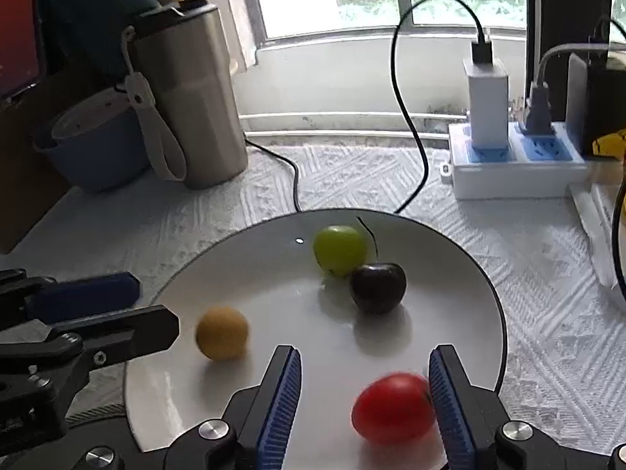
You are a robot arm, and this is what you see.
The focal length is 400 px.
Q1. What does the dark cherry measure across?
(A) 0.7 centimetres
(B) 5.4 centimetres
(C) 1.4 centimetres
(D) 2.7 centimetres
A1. (D)

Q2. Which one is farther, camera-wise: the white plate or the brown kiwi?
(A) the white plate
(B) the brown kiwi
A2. (A)

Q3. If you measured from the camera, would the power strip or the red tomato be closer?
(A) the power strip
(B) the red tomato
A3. (B)

